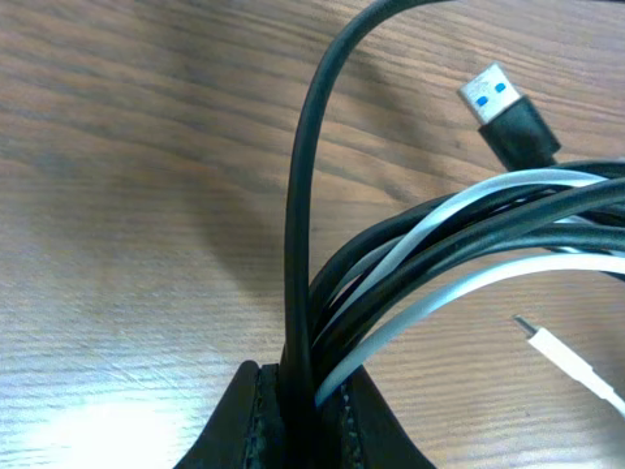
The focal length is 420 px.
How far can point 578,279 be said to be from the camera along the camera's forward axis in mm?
302

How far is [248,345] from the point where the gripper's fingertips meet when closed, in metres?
0.113

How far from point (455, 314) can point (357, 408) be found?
203mm

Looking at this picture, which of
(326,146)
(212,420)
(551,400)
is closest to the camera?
(212,420)

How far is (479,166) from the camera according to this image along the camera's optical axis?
271 mm

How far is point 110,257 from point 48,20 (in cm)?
10.5

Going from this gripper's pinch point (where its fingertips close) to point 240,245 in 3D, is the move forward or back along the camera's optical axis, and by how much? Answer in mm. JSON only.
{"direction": "forward", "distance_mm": 110}

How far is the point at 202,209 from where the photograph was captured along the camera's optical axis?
19.9 centimetres

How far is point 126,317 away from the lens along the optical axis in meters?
0.182

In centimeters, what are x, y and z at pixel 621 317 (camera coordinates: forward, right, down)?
(31.8, 23.1, 6.2)

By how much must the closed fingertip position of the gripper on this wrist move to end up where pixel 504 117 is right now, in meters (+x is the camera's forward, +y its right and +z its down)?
(0.018, 0.054, -0.065)

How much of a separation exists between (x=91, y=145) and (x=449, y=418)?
23.9 cm

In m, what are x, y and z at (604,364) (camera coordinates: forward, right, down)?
(0.306, 0.211, 0.094)

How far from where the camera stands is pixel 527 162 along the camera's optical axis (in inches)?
4.52

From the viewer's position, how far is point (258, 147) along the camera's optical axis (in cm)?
21.2

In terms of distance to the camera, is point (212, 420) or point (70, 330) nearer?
point (212, 420)

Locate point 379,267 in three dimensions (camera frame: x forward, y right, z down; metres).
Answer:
(0.088, 0.014, 0.007)

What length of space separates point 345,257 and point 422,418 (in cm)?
18.5

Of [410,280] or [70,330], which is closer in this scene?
[410,280]

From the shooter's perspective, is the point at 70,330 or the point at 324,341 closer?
the point at 324,341

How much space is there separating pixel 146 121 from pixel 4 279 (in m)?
0.088

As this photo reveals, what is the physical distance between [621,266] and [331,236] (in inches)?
5.93

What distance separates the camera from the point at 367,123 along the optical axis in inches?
9.41

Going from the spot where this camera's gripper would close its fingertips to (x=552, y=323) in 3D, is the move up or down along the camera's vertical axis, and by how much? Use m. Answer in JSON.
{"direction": "down", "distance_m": 0.027}

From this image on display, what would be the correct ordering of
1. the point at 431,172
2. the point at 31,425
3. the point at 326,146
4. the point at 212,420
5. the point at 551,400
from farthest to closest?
1. the point at 551,400
2. the point at 431,172
3. the point at 326,146
4. the point at 31,425
5. the point at 212,420

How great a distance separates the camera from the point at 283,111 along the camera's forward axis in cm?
21.9

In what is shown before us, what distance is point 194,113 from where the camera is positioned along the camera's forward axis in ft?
0.657
